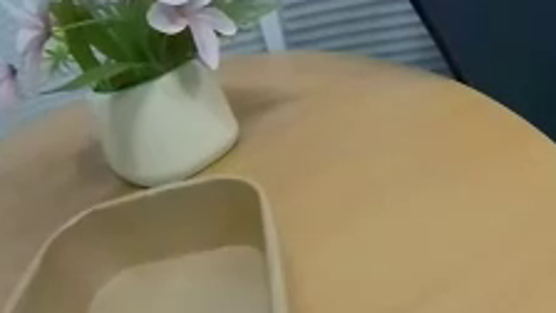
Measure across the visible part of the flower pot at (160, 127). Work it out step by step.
True size ≈ 10.2 cm
Opposite edges: (104, 148), (230, 104)
Apparent size = √((230 − 104)² + (148 − 104)²) = 133 px
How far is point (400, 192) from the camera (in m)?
0.204
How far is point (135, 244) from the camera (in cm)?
17.6
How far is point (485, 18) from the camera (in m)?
0.299
